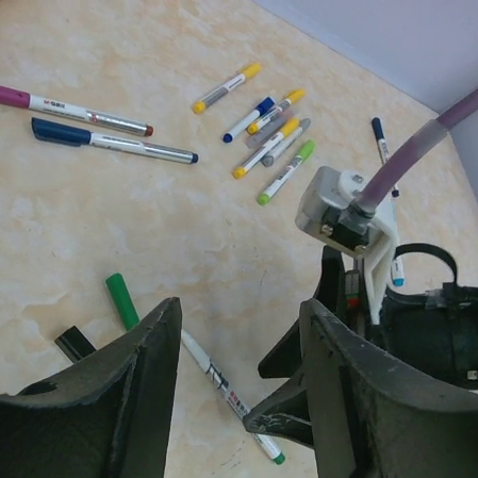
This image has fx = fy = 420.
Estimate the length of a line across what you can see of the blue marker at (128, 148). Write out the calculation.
Actual size ≈ 13.5 cm
Edges: (32, 127), (192, 162)
Size in pixels = √((192 − 32)² + (162 − 127)²) = 164 px
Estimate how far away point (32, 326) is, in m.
0.256
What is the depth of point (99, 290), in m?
0.290
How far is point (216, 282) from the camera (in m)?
0.354
